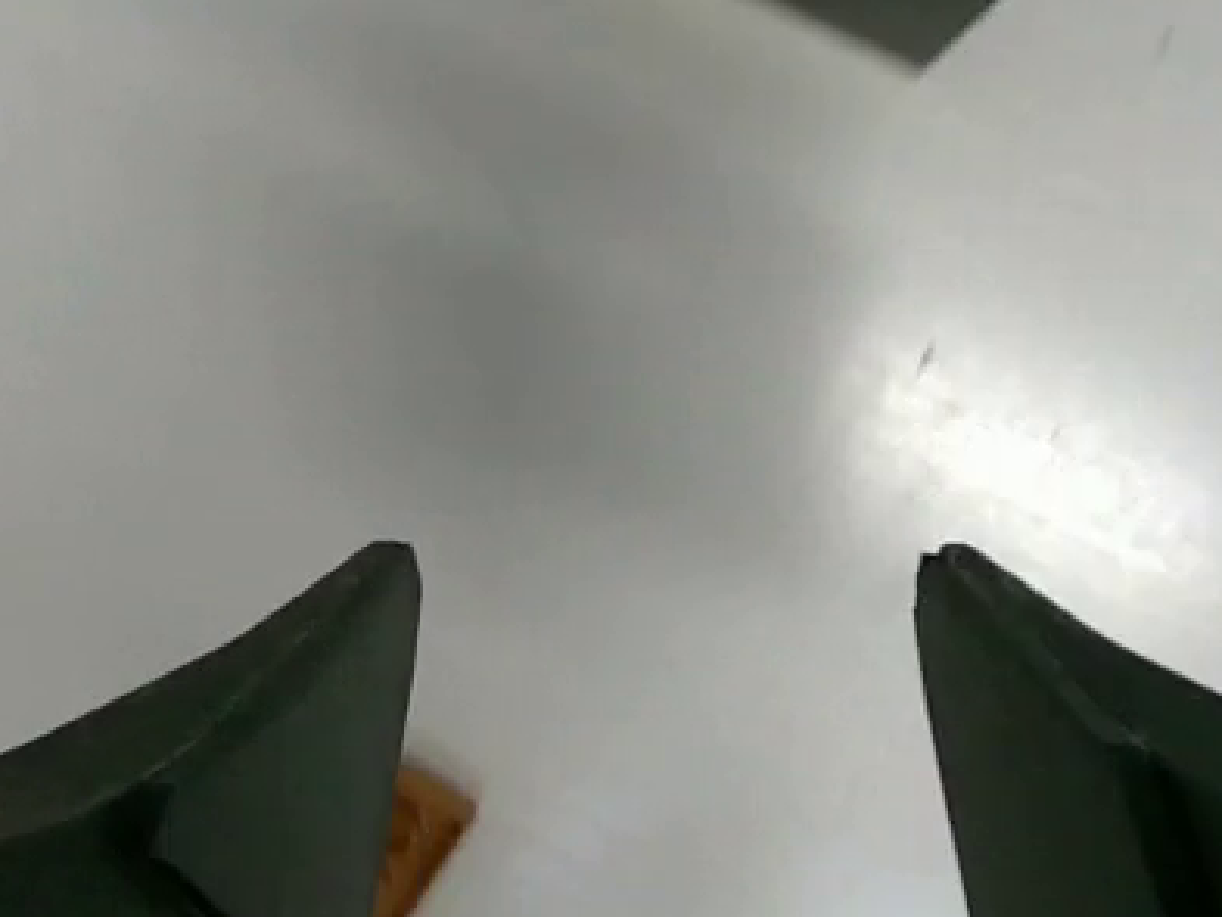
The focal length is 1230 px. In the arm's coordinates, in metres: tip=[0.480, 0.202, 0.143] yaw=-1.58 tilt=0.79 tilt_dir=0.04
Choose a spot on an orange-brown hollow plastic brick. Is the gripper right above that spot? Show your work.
Orange-brown hollow plastic brick: at (433, 815)
Spot straight below the gripper: (698, 433)
Offset right in the picture ≈ -0.067 m
Offset up in the picture ≈ -0.097 m
Picture right, in the arm's axes = (cos(yaw), sin(yaw)) = (cos(-1.58), sin(-1.58)) = (-0.009, -1.000)
Picture up, in the arm's axes = (-sin(yaw), cos(yaw)) = (1.000, -0.009)
Move = offset right · picture right + offset up · picture up = -0.067 · (-0.009, -1.000) + (-0.097) · (1.000, -0.009) = (-0.096, 0.068) m
Target = tip + move = (0.480, 0.202) + (-0.096, 0.068) = (0.384, 0.270) m
Distance to move = √((-0.096)² + 0.068²) = 0.118 m
Lined up (within 0.02 m)? 0.118 ≥ 0.02, so no
